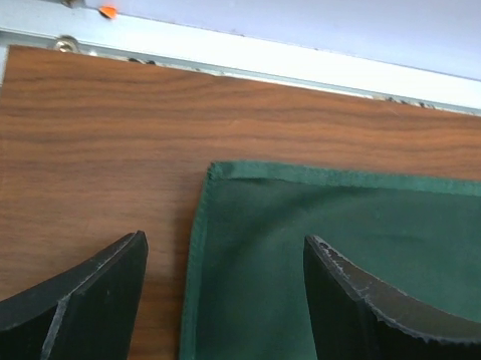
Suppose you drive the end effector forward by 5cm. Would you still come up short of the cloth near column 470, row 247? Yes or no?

No.

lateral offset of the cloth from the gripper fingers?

Should be 13.2cm to the right.

